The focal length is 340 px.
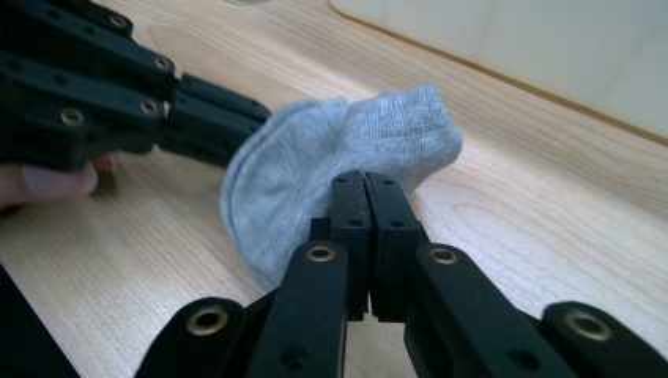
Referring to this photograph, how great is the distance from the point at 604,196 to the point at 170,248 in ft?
0.60

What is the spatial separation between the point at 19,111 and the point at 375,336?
0.399 feet

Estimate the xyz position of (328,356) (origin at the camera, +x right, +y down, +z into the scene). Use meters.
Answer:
(-0.001, 0.022, 0.045)

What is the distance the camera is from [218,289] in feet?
0.44

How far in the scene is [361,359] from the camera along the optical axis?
4.64 inches

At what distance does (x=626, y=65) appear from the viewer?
137 millimetres

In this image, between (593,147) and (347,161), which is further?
(593,147)

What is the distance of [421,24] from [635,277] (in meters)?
0.15

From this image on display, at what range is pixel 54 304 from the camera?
135 millimetres

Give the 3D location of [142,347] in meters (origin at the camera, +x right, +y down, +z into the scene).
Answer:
(-0.070, 0.058, 0.125)

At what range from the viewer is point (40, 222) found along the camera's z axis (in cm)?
15.5

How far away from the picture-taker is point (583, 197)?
5.61 inches

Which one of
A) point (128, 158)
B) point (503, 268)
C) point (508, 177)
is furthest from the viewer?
point (128, 158)

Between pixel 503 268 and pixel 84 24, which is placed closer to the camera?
pixel 84 24

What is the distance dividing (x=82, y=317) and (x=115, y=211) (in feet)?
0.15

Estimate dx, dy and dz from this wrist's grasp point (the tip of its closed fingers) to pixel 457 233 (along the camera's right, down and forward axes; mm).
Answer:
(41, 12, 26)

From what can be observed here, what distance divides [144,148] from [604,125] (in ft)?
0.65

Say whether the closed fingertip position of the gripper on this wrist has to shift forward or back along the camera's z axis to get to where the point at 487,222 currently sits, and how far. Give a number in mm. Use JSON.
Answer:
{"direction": "forward", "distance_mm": 28}

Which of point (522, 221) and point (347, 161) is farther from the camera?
point (522, 221)

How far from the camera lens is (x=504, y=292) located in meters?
0.12

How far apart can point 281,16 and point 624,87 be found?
0.19 m

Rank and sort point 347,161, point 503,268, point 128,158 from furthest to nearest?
point 128,158 > point 503,268 > point 347,161

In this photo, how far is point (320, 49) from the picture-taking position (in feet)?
0.67

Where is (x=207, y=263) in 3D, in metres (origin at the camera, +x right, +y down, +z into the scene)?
(-0.052, 0.031, 0.140)

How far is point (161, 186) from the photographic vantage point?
0.16 metres

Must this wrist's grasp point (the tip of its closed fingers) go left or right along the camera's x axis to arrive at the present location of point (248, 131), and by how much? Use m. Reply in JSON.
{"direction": "left", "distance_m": 0.040}

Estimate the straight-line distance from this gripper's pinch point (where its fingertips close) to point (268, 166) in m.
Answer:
0.03
